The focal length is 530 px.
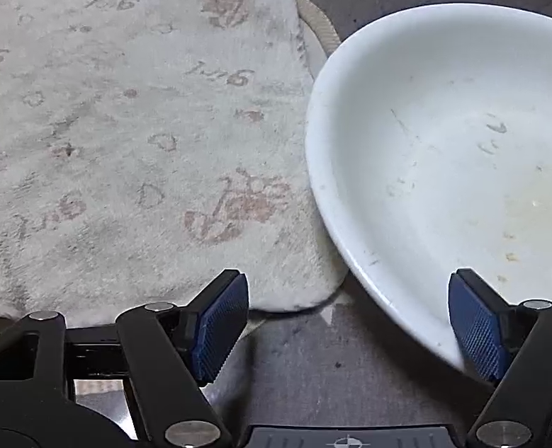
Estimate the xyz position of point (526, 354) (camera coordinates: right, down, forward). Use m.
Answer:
(0.042, 0.024, 0.082)

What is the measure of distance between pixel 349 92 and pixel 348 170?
0.041 meters

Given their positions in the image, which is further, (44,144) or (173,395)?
(44,144)

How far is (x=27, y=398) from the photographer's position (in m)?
0.070

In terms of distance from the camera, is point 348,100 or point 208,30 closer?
point 348,100

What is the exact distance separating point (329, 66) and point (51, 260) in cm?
14.6

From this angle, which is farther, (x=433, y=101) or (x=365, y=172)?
(x=433, y=101)

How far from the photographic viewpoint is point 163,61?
0.287 m

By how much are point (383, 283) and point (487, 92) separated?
0.531 ft

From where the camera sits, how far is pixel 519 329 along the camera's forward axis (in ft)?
0.327

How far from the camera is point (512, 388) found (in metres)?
0.073

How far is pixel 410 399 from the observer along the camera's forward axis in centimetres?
18.0

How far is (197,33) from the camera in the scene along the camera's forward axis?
1.003ft

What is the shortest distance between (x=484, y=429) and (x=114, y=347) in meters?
0.068

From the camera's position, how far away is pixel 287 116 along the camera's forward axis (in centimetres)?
26.6

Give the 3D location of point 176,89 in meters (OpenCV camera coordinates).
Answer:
(-0.055, -0.070, 0.274)

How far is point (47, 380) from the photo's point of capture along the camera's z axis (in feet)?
0.255

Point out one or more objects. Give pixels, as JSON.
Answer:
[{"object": "coiled rope mat", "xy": [316, 23]}]
